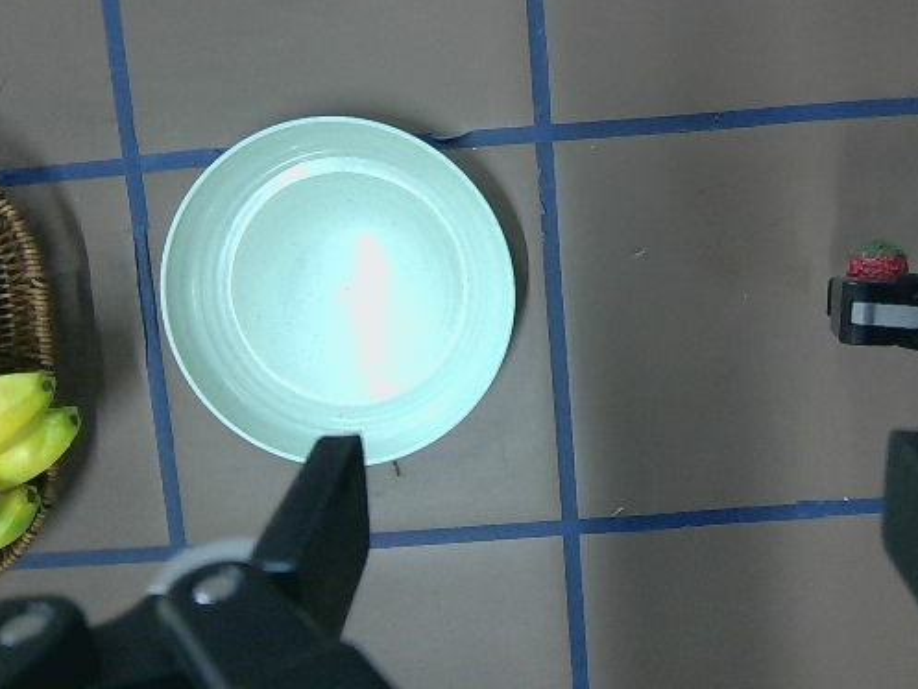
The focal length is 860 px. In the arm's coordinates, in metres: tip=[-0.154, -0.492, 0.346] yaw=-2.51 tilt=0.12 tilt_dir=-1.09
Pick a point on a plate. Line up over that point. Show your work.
Plate: pixel (338, 274)
Spot straight below the gripper: (586, 257)
Offset right in the picture ≈ -0.143 m
Offset up in the picture ≈ -0.008 m
Picture right, in the arm's axes = (cos(yaw), sin(yaw)) = (cos(-2.51), sin(-2.51)) = (-0.807, -0.590)
Picture up, in the arm's axes = (-sin(yaw), cos(yaw)) = (0.590, -0.807)
Move = offset right · picture right + offset up · picture up = -0.143 · (-0.807, -0.590) + (-0.008) · (0.590, -0.807) = (0.111, 0.091) m
New position = tip + move = (-0.154, -0.492) + (0.111, 0.091) = (-0.043, -0.401) m
Distance to move = √(0.111² + 0.091²) = 0.144 m
Lined up already (within 0.02 m)? 0.144 ≥ 0.02, so no
